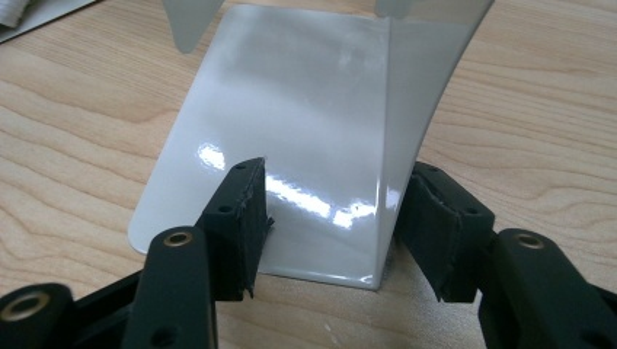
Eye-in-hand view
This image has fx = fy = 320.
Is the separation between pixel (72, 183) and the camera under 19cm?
yes
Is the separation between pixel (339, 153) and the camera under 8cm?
no
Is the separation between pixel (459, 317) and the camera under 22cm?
yes
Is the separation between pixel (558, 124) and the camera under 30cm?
yes
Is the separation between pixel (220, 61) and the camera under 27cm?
yes
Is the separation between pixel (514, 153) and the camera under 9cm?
no
